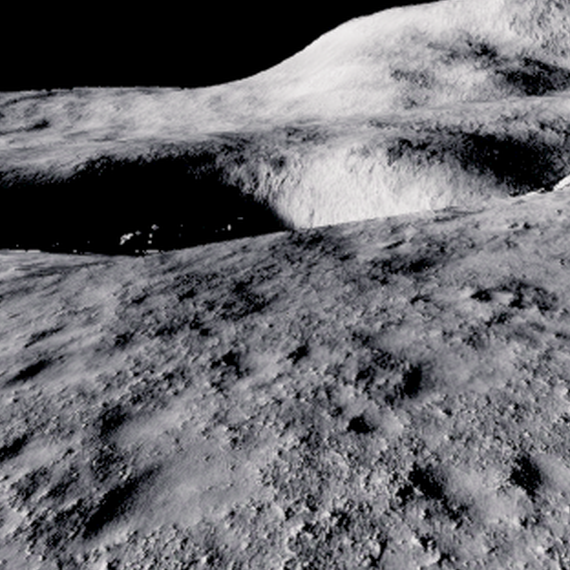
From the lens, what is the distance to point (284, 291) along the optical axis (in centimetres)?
1210

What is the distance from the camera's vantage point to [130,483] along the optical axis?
6013 mm

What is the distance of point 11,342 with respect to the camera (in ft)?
34.2

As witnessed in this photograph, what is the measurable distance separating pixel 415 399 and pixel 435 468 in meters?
1.54

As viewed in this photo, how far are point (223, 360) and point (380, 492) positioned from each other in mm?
4000

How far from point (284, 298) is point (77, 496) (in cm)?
641

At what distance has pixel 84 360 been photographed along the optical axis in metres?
9.35

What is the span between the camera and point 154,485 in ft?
19.5

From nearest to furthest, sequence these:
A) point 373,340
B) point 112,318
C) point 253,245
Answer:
point 373,340 < point 112,318 < point 253,245

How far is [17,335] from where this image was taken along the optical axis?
10.8 m

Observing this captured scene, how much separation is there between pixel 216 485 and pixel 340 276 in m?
7.57

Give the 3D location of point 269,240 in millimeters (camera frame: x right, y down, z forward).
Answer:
(-386, -1139, 16889)

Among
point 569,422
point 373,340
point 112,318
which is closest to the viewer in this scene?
point 569,422

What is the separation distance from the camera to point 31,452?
22.3 ft

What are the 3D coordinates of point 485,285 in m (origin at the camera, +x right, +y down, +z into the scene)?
(3.99, 0.07, 11.48)

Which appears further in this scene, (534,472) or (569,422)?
(569,422)

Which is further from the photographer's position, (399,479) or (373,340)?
(373,340)

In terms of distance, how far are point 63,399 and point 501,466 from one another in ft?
19.0

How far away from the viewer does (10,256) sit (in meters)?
18.4

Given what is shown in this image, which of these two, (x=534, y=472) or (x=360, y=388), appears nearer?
(x=534, y=472)

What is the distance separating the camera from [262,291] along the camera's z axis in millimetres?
12208

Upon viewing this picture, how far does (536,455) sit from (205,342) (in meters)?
5.59

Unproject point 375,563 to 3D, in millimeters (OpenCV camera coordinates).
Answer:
(759, 2340, 4569)
